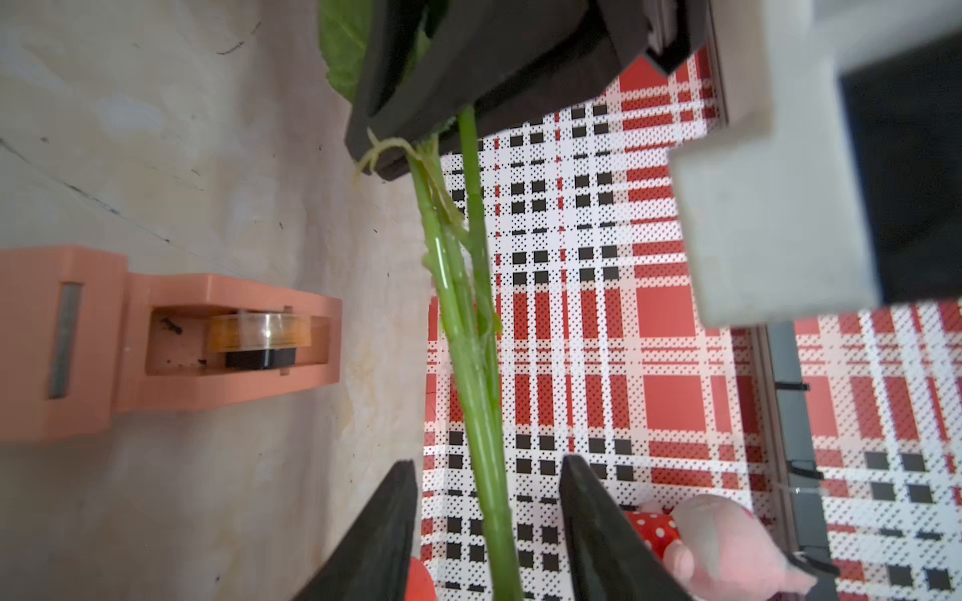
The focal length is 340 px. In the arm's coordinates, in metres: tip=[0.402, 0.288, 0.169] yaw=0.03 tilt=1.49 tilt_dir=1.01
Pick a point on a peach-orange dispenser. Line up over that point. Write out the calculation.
Peach-orange dispenser: at (108, 349)
Where the gripper would land: (486, 487)
Offset right in the picture ≈ -0.037 m
Offset up in the picture ≈ 0.029 m
Picture right, in the arm's axes = (cos(yaw), sin(yaw)) = (cos(0.03), sin(0.03)) = (1.000, 0.030)
Picture up, in the arm's axes = (-sin(yaw), cos(yaw)) = (-0.030, 1.000)
Move = offset right * picture right + offset up * picture up = -0.037 * (1.000, 0.030) + 0.029 * (-0.030, 1.000) = (-0.038, 0.028) m
Goal = tip + move = (0.402, 0.288) + (-0.038, 0.028) = (0.364, 0.316) m
Length of the move = sqrt((-0.038)^2 + 0.028^2) = 0.047 m
Already lined up (within 0.02 m)? 0.047 >= 0.02, so no
